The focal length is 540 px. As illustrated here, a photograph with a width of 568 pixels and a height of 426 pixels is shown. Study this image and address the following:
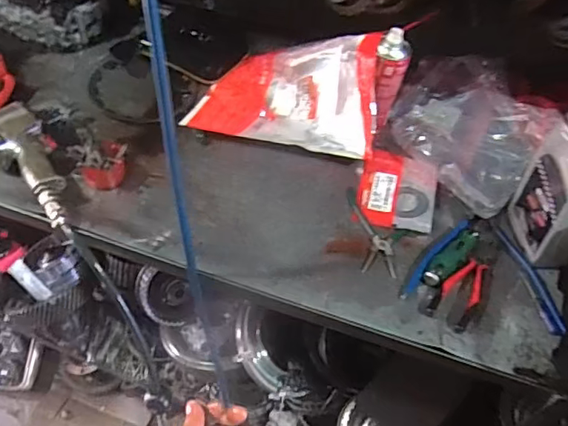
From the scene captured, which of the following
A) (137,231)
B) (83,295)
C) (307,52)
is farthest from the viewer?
(83,295)

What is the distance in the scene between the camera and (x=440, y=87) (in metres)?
1.07

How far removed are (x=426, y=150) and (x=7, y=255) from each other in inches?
28.07

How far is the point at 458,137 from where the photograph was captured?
984mm

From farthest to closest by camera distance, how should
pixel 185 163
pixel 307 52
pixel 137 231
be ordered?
pixel 307 52 → pixel 185 163 → pixel 137 231

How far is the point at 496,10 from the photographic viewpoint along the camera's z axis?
34.23 inches

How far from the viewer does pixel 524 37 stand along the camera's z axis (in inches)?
39.27

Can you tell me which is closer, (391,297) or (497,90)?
(391,297)

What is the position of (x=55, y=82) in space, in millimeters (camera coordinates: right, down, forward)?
(-424, -242, 995)

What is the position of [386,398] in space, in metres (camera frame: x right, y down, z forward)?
(0.174, 0.315, 0.923)

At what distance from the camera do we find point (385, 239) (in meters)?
0.81

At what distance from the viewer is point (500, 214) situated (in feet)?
2.86

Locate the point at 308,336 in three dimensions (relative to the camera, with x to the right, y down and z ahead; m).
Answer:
(0.044, 0.229, 1.004)

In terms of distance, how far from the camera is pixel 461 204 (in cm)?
88.8

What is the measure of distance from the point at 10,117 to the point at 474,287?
2.425 feet

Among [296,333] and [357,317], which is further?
[296,333]

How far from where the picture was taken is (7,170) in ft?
2.76

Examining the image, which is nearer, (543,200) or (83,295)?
(543,200)

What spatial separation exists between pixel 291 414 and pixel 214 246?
1.598ft

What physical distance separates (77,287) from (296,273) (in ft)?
1.80

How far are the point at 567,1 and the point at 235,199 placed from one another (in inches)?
22.23

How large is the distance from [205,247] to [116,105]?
37.1 cm

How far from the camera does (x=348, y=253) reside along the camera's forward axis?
0.80 meters
